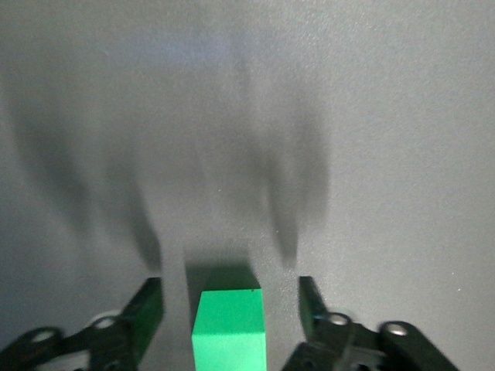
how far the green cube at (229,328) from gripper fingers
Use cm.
About 2 cm from the green cube at (229,328).

